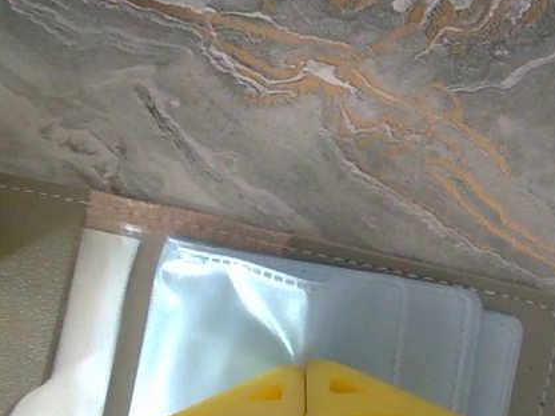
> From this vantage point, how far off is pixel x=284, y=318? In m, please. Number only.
0.107
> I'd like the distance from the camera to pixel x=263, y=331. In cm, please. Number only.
10.8
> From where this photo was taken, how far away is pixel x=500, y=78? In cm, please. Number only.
10.5
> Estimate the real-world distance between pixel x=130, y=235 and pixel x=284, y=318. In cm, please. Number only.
3.7
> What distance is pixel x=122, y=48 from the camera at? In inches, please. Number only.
4.4
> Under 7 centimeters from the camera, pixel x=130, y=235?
No.
